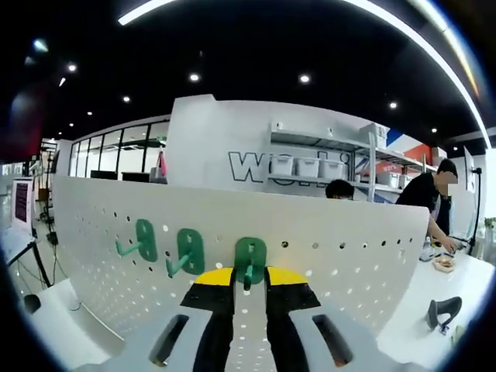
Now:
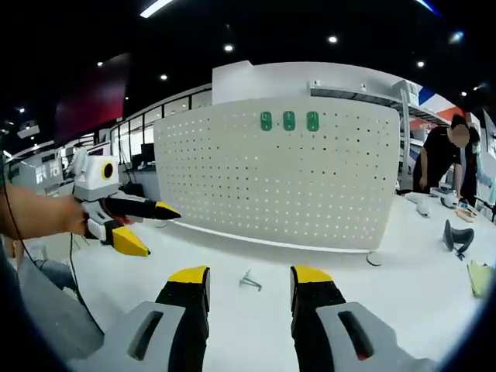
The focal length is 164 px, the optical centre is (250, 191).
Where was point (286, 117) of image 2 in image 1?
[186, 245]
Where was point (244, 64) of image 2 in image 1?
[207, 98]
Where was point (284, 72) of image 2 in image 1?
[247, 111]
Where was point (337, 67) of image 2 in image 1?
[303, 109]
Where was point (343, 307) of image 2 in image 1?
on the gripper
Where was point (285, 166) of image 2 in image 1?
hidden
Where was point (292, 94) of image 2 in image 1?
[251, 136]
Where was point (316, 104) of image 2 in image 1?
[268, 218]
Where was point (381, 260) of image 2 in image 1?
out of view
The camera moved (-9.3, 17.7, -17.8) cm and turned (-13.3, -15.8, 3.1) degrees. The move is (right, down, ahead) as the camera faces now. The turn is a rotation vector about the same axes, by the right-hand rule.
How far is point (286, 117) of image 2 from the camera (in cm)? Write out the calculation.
Same point in image 1: (186, 245)
Lens distortion: too large to triangulate
Estimated depth: about 32.4 cm
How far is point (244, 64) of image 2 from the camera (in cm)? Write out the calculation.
Same point in image 1: (207, 98)
Lens distortion: too large to triangulate
Estimated depth: about 223.8 cm
